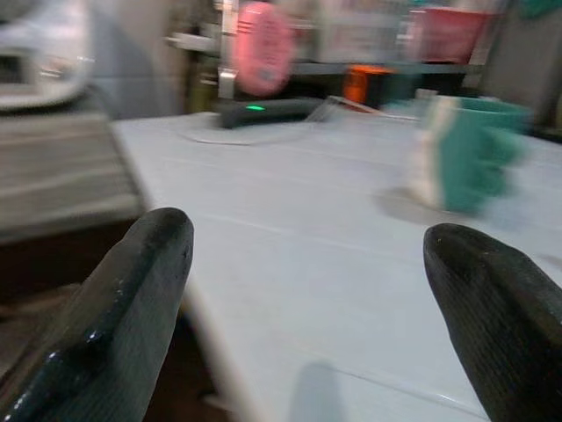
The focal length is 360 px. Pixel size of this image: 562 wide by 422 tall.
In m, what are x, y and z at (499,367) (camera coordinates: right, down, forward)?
(0.042, 0.031, 0.068)

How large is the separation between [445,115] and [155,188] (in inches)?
10.75

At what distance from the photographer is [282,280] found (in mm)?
228

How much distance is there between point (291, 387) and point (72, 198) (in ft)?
0.900

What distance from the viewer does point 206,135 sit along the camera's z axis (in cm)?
52.7

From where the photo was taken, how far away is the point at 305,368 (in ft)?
0.551

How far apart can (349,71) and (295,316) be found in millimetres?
662

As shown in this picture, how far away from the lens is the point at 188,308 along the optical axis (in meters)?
0.224

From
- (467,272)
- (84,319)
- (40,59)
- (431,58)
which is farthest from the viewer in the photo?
(431,58)

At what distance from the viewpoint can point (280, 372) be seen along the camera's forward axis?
6.52 inches

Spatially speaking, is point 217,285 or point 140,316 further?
point 217,285

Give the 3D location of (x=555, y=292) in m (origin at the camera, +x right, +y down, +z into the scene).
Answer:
(0.050, 0.015, 0.064)

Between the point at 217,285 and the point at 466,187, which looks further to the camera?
the point at 466,187

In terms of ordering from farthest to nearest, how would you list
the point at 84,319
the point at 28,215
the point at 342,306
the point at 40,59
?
the point at 40,59, the point at 28,215, the point at 342,306, the point at 84,319

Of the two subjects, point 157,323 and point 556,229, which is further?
point 556,229

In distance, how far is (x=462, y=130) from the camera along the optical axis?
0.915 ft

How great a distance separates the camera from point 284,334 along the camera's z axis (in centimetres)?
18.7

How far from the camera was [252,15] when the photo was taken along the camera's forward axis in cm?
57.5

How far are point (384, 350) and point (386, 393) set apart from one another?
0.025 meters

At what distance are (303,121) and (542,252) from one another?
0.426 m

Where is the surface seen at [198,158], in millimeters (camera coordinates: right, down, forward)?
(-104, -61, 436)

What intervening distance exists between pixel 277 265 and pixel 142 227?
0.167 metres

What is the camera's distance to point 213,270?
0.235m
